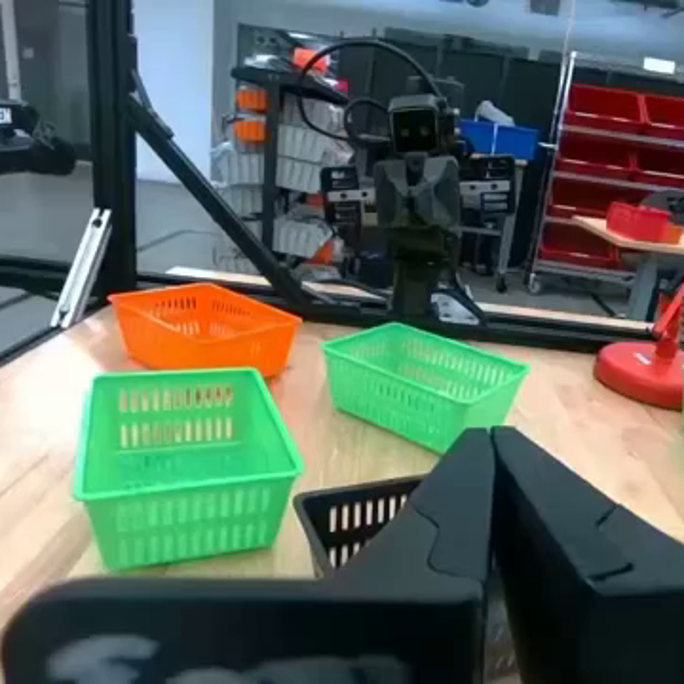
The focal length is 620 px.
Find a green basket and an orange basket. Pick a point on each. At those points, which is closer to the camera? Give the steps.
Green basket: at (189, 458), depth ≈ 42.3 cm
Orange basket: at (171, 333), depth ≈ 51.1 cm
Compare the depths: 42.3 < 51.1
Closer: green basket
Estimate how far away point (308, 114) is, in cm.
241.2
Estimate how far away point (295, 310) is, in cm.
72.7
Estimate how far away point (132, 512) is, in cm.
29.5
